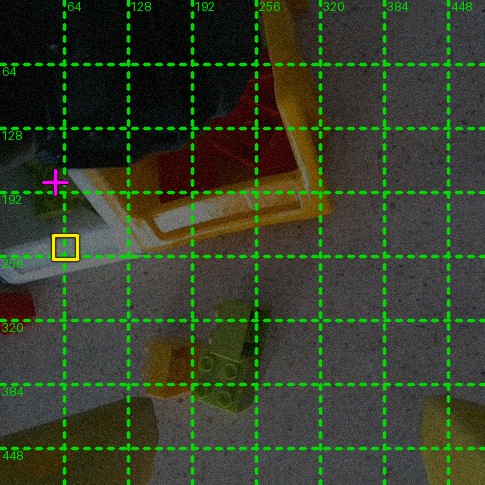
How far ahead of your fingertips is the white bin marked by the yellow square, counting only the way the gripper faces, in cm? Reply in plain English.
To be level with the white bin marked by the yellow square, the gripper must still advance 17.9 centimeters.

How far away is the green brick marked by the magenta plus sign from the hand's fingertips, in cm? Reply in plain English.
The green brick marked by the magenta plus sign lies roughly 28.8 centimeters from the fingertips.

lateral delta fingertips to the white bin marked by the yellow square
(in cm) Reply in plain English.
Lining my fingers up with the white bin marked by the yellow square takes a sideways move of 14.2 centimeters left.

